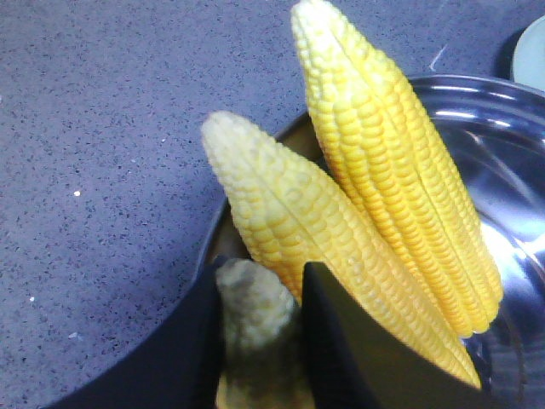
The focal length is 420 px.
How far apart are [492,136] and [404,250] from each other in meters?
0.083

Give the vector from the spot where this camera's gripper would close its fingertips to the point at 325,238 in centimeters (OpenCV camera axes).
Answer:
(2.1, -1.2, 2.7)

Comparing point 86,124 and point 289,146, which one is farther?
point 86,124

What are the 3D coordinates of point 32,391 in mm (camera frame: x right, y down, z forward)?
(-140, 124, 257)

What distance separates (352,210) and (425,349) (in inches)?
2.66

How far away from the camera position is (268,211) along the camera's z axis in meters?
0.144

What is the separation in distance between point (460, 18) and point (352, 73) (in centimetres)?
34.4

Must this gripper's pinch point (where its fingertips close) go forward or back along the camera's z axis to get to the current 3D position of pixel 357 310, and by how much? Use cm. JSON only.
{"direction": "back", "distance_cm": 3.1}

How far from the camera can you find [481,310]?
20.7 centimetres

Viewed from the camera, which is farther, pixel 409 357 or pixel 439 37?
pixel 439 37

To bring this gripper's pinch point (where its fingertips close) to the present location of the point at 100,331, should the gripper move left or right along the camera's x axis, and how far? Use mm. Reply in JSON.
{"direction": "left", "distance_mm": 105}

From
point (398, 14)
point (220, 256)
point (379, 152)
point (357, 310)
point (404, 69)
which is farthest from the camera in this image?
point (398, 14)

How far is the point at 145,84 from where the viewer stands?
352 mm

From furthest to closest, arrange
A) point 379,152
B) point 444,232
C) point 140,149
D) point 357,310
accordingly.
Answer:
point 140,149 > point 444,232 > point 379,152 > point 357,310

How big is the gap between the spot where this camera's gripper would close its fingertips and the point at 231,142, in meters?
0.051

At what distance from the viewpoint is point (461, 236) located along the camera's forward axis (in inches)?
7.34

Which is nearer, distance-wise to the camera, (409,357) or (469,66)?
(409,357)

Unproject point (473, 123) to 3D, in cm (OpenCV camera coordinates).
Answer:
(10.7, -3.2, 21.6)

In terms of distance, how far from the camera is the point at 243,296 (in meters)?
0.102

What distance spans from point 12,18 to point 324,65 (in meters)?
0.341

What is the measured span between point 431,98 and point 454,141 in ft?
0.094

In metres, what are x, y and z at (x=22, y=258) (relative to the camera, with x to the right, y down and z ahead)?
(-0.163, 0.049, 0.289)

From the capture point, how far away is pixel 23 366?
262mm

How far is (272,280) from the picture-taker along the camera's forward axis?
10.7 centimetres

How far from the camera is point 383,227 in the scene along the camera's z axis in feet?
0.594

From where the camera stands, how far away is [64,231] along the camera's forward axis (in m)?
0.299

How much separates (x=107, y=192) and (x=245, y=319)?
0.792 feet
